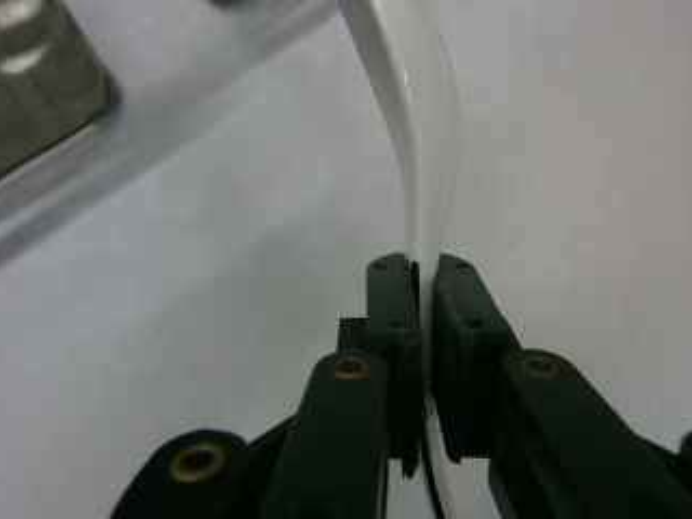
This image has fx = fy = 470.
- Work out how far the point at x=628, y=184 is from the camera's viewpoint.
- 164 mm
- Depth of the point at x=145, y=223 from the viewer?
- 154 mm
- What's the 3D distance the point at x=206, y=219 to the point at x=388, y=154?
- 65 mm
- Tell me if the point at x=195, y=362 is nearer to the camera than 70 mm. Write 1 for yes and 0 for no.
- 0
- How much distance lies between the point at x=223, y=299 and the point at x=195, y=362, point to point?
- 20 mm
- What is the distance between the camera and the point at x=223, y=299?
- 149 mm
- If I'm looking through this camera, how far away is the point at x=338, y=197?
- 158 mm
